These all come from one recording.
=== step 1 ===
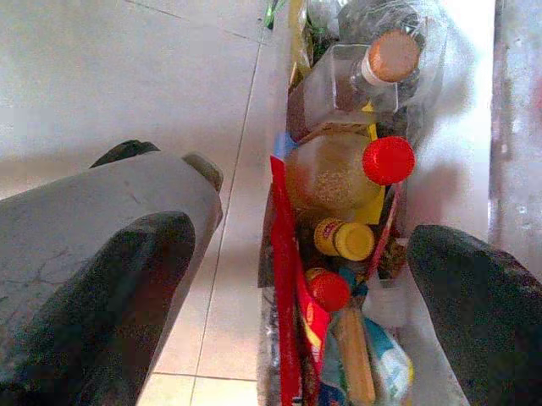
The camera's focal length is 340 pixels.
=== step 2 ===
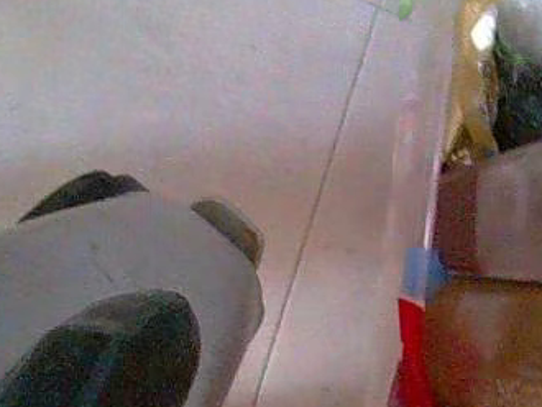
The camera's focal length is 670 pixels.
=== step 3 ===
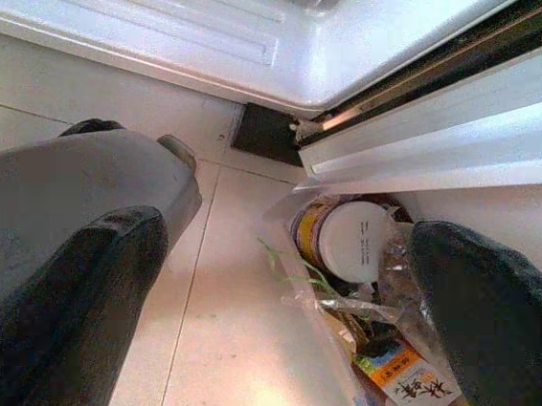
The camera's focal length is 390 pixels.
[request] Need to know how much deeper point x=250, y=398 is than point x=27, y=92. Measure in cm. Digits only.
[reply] 8.7
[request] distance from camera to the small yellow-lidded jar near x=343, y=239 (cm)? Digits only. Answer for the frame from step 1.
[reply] 25.2
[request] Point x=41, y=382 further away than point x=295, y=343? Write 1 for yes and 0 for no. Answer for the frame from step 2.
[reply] 0
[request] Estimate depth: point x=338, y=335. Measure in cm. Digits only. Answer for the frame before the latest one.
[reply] 59.2
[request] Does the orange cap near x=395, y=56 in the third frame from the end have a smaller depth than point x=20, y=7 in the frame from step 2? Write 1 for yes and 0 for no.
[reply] 1
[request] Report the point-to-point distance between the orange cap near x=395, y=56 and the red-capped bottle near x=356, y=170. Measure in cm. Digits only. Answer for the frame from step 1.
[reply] 9.1
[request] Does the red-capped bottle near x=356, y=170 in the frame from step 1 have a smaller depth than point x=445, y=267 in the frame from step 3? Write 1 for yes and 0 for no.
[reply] 0
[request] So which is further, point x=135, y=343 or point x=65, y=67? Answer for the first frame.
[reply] point x=65, y=67
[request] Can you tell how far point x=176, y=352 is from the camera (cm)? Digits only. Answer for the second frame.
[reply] 9.5
